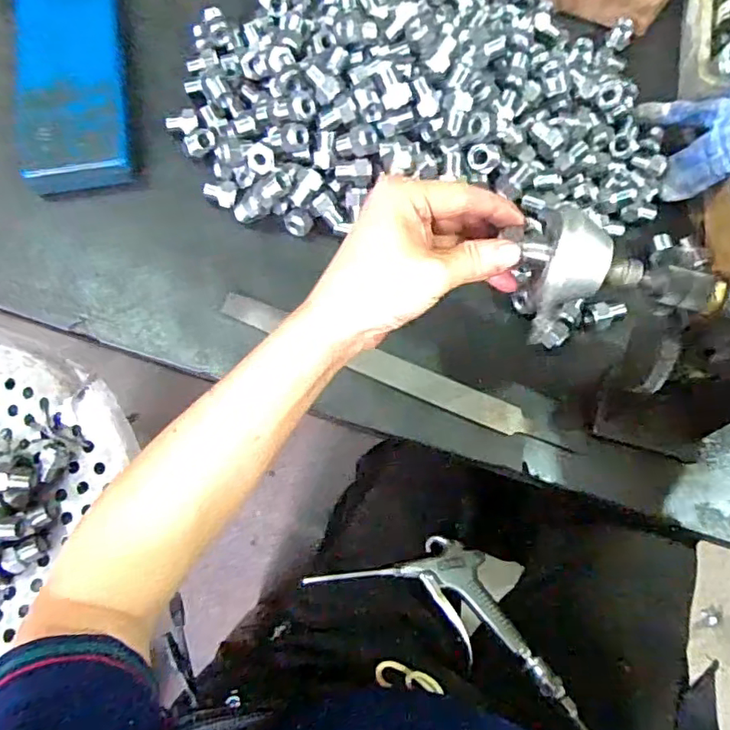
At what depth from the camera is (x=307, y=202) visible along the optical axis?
474mm

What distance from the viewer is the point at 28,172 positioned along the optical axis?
1.547 feet

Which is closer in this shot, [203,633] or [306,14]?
[306,14]

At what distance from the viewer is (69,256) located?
488 millimetres

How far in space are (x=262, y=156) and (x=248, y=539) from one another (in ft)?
2.303

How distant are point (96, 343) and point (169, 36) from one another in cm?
31.7

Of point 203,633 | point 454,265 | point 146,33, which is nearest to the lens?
point 454,265

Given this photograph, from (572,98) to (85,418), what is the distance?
0.503 m

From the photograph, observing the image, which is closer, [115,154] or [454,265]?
[454,265]

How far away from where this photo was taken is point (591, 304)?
47.6 cm

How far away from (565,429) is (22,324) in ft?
1.482

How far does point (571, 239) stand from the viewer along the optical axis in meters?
0.302

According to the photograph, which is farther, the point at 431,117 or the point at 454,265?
the point at 431,117

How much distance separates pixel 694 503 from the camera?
17.81 inches

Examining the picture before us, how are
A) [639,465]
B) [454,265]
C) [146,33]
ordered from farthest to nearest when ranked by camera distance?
[146,33], [639,465], [454,265]

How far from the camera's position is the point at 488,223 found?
1.073 feet

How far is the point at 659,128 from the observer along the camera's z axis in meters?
0.544

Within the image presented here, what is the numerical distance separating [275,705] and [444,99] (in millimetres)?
497

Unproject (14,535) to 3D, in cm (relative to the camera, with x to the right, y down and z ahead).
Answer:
(-27.5, 13.4, 43.7)

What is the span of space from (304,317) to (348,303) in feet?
0.080

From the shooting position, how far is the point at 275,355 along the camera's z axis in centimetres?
29.8

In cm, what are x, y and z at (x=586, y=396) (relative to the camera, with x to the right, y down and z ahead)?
(17.5, 2.6, 46.8)

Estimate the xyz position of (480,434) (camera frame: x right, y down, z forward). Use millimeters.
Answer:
(90, 55, 456)
